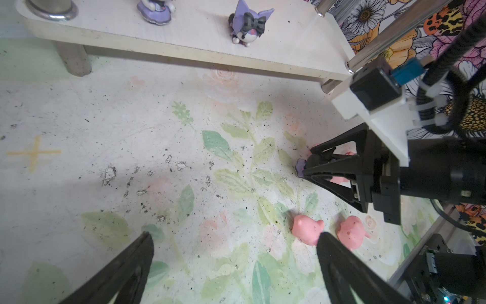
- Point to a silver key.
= no silver key in view
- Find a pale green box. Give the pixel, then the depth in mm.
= pale green box not found
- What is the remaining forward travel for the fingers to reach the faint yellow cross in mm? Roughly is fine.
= 74
